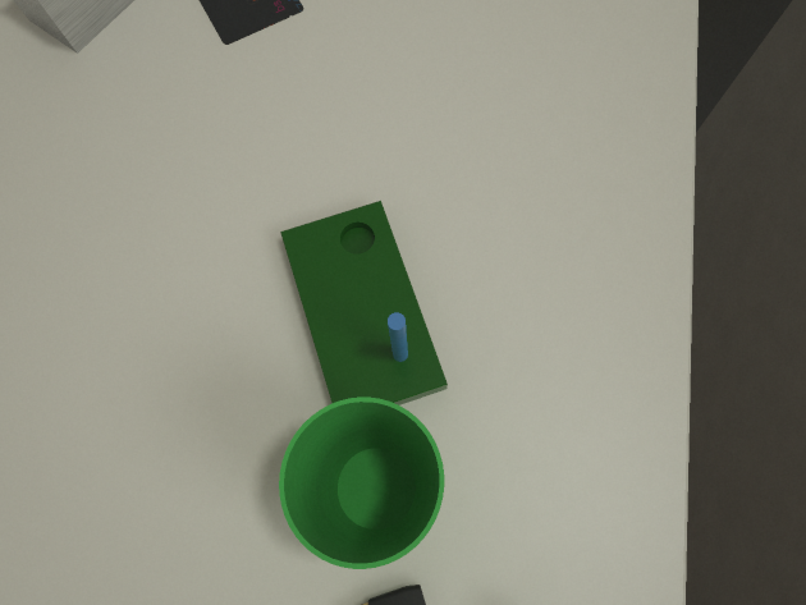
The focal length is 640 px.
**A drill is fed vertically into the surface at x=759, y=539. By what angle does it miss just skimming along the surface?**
0 deg

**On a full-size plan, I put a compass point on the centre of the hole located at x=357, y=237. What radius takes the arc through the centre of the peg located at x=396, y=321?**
65 millimetres

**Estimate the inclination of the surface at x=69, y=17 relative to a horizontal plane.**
90 deg

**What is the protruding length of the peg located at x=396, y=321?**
56 millimetres

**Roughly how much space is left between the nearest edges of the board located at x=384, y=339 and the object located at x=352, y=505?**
11 millimetres

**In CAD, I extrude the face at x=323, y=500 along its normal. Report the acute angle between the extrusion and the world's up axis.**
80 deg

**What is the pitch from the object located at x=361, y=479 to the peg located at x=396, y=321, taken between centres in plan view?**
63 millimetres

